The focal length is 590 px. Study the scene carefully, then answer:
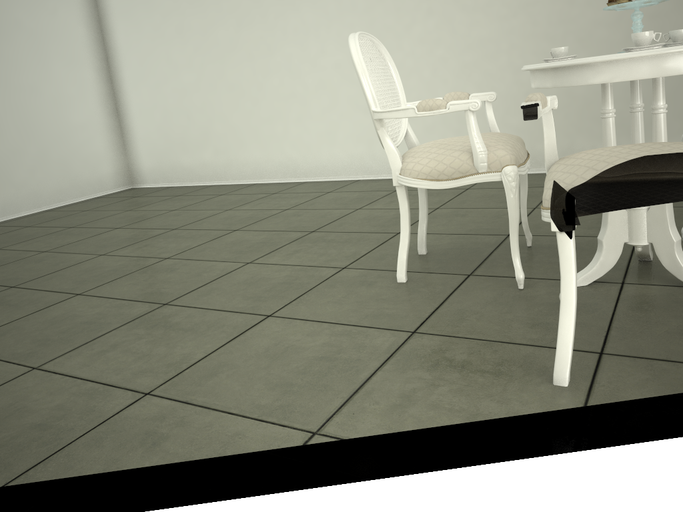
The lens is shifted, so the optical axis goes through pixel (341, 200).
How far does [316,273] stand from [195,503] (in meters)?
1.43

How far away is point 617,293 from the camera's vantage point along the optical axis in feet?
6.86

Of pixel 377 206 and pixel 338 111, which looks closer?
pixel 377 206

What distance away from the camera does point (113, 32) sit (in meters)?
6.61

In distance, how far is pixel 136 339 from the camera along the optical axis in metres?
2.24

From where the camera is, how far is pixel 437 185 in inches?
90.2

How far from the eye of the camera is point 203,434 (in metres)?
1.53

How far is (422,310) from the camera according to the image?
7.10ft

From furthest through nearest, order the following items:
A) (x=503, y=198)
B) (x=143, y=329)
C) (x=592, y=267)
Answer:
(x=503, y=198) → (x=143, y=329) → (x=592, y=267)

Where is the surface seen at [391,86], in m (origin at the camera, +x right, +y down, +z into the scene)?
(0.23, -0.52, 2.69)

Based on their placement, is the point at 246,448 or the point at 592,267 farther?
the point at 592,267

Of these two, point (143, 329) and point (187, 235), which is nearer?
point (143, 329)

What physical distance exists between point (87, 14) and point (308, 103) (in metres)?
2.96

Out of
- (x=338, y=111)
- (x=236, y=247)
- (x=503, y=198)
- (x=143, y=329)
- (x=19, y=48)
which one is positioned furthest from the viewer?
(x=19, y=48)

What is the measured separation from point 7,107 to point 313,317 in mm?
4950

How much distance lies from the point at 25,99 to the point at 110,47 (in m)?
1.19

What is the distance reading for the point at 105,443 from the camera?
61.1 inches

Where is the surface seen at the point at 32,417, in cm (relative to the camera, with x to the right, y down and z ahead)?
(-91, 64, 174)

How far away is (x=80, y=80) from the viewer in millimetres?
6470

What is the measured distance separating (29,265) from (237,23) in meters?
3.09

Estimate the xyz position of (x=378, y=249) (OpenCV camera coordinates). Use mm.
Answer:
(191, 254, 3032)

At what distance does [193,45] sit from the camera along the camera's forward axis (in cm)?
607

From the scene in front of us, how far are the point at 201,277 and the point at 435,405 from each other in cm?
171
